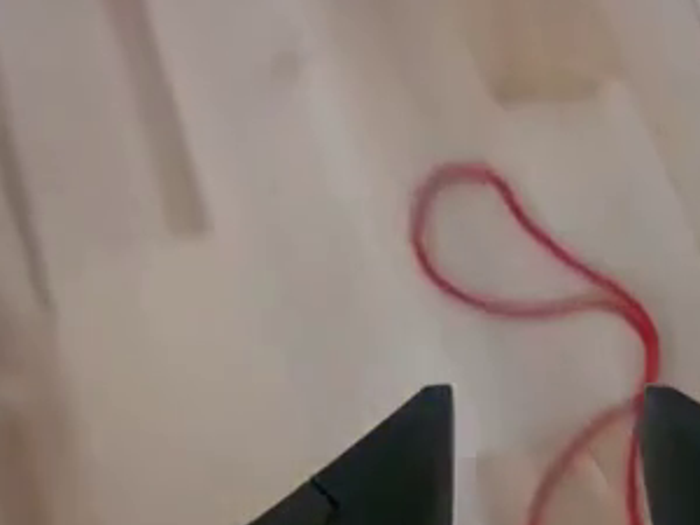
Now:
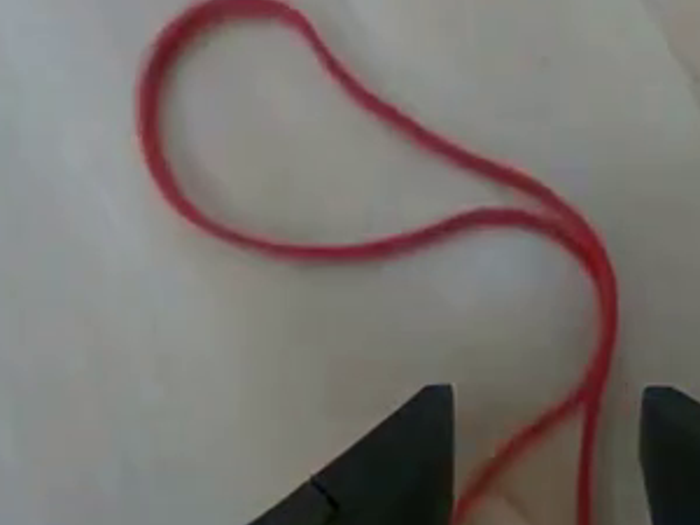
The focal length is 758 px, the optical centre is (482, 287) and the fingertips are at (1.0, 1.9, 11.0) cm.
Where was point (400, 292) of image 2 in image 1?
[545, 341]
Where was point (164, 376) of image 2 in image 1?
[415, 368]
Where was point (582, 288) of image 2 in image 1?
[638, 348]
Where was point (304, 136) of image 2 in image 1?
[497, 245]
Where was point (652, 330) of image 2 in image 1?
[674, 375]
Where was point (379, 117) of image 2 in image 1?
[536, 239]
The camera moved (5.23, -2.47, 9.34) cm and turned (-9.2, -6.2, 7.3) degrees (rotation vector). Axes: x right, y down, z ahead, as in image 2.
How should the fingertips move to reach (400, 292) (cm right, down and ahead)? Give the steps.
In image 1: (545, 341)
Lens distortion: small
With the camera's turn undone = (545, 341) rotated by (9.2, 6.2, -7.3) degrees = (628, 205)
Shift in x = 628 − 400 = 228 px
Pixels from centre = 628 − 482 = 146 px
Depth = (focal length × move right − pixels from centre × move ahead) / shift = (758 × 5.23 − 146 × 9.34) / 228 = (3964.34 − 1363.64) / 228 = 2600.7 / 228 = 11.4 cm
Right of the camera = (x − centre x) × depth / focal length = (400 − 482) × 11.4 / 758 = -1.2 cm
Down from the camera = (y − centre y) × depth / focal length = (292 − 287) × 11.4 / 758 = 0.1 cm
Offset = (right, down, depth) − fingertips = (-1.2, 0.1, 11.4) − (1.0, 1.9, 11.0) = (-2.2, -1.8, 0.4) cm
Between the fingers? maybe
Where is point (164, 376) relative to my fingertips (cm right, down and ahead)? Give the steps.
In image 1: (415, 368)
Lens distortion: small
With the camera's turn undone = (415, 368) rotated by (9.2, 6.2, -7.3) degrees = (500, 249)
Shift in x = 500 − 164 = 336 px
Pixels from centre = 500 − 482 = 18 px
Depth = (focal length × move right − pixels from centre × move ahead) / shift = (758 × 5.23 − 18 × 9.34) / 336 = (3964.34 − 168.12) / 336 = 3796.22 / 336 = 11.3 cm
Right of the camera = (x − centre x) × depth / focal length = (164 − 482) × 11.3 / 758 = -4.7 cm
Down from the camera = (y − centre y) × depth / focal length = (376 − 287) × 11.3 / 758 = 1.3 cm
Offset = (right, down, depth) − fingertips = (-4.7, 1.3, 11.3) − (1.0, 1.9, 11.0) = (-5.7, -0.6, 0.3) cm
Between the fingers? no
